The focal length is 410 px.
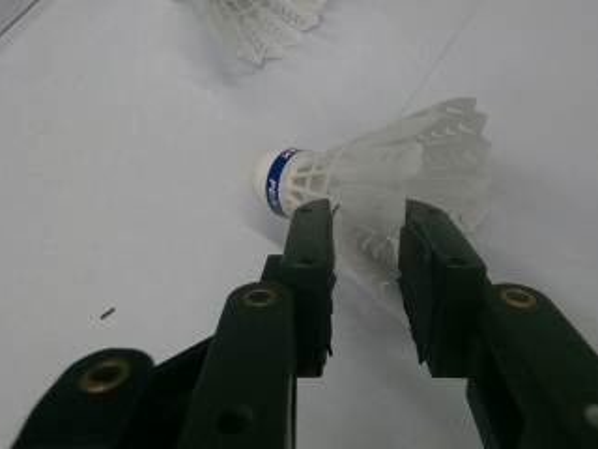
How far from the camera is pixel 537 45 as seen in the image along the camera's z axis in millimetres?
161

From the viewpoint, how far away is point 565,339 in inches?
2.29

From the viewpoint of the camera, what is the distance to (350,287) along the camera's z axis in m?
0.14

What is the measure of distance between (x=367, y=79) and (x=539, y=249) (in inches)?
3.92

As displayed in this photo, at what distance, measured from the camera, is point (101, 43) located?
9.20 inches

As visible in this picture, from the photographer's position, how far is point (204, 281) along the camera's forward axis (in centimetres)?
15.8

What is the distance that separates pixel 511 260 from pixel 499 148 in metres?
0.04

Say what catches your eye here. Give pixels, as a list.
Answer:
- white shuttlecock [378, 191]

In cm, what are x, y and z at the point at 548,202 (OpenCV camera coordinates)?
(8.8, -0.8, 13.5)

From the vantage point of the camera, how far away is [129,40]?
229 millimetres

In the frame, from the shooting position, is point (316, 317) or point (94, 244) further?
point (94, 244)

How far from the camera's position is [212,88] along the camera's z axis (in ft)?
0.65

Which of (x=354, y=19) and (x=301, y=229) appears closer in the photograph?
(x=301, y=229)

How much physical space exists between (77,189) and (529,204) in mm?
193

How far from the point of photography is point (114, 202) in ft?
0.61

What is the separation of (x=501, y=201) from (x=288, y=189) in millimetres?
77

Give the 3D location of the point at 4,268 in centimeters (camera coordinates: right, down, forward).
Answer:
(-12.9, 1.9, 18.8)

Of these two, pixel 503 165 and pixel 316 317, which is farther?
pixel 503 165
